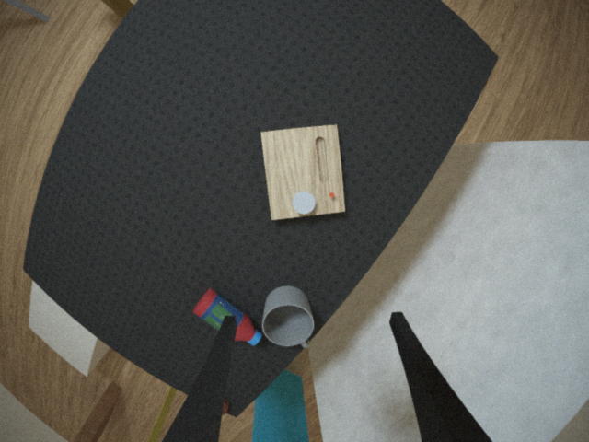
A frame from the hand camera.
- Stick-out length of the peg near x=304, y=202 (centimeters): 1.3 cm
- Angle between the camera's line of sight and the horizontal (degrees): 78°
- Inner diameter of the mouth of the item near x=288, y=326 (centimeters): 8.3 cm
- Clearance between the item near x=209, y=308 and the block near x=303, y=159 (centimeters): 16.9 cm
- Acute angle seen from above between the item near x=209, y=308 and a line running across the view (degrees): 41°
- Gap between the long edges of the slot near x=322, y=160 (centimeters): 1.5 cm
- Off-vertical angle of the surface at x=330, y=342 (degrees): 0°
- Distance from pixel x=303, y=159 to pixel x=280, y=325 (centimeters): 31.0 cm
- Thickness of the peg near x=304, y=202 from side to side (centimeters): 3.6 cm
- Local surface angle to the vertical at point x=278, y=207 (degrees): 90°
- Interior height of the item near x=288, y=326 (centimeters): 6.9 cm
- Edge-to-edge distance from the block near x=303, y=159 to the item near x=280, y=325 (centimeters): 13.0 cm
